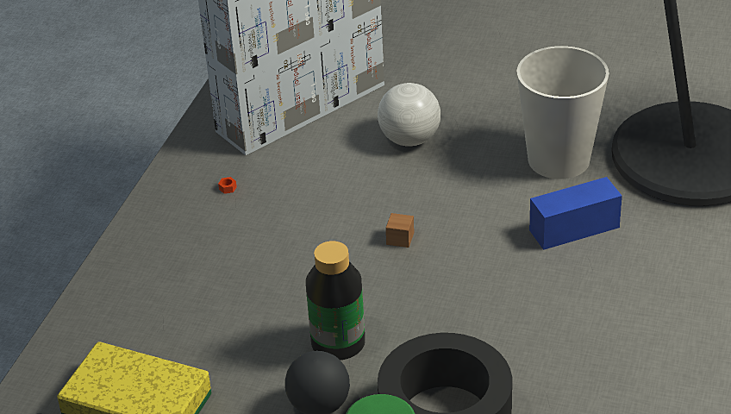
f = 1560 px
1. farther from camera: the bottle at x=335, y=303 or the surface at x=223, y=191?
The surface at x=223, y=191.
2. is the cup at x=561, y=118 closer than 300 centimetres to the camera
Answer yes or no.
Yes.
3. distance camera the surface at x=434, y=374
138 centimetres.
